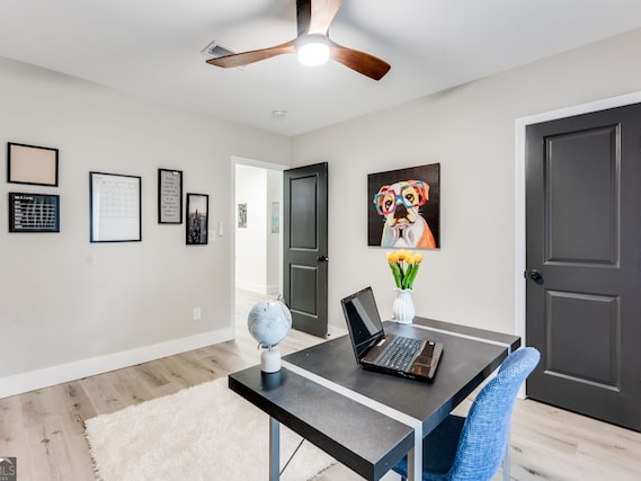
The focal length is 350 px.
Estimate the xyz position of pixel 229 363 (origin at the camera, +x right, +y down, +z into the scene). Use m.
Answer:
(-0.87, 1.16, 3.24)

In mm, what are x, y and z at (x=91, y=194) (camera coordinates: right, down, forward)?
(-1965, -395, 2886)

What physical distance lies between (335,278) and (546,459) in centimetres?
246

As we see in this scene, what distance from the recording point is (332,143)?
4046 millimetres

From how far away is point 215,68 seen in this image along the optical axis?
2.65 meters

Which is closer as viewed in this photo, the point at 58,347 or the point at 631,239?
the point at 631,239

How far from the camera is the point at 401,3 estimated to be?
194 centimetres

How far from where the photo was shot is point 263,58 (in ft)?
6.74

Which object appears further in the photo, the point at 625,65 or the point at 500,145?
the point at 500,145

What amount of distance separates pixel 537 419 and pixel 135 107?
4079mm

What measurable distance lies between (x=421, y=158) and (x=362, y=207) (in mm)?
802

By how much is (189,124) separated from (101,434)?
111 inches

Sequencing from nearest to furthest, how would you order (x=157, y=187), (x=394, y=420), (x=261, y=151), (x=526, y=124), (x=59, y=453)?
(x=394, y=420) < (x=59, y=453) < (x=526, y=124) < (x=157, y=187) < (x=261, y=151)

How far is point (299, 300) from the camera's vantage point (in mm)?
4394

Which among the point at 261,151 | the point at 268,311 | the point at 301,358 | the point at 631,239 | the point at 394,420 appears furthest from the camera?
the point at 261,151

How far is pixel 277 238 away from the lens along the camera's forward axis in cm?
679

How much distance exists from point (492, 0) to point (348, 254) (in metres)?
2.53

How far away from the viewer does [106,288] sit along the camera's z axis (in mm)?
2998

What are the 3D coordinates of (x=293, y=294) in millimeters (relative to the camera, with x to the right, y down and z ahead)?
(-358, 700, 4473)

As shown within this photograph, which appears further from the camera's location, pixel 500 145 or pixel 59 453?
pixel 500 145

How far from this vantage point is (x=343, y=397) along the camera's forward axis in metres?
1.07

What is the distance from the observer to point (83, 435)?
203 centimetres

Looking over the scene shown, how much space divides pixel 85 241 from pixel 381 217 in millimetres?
2712
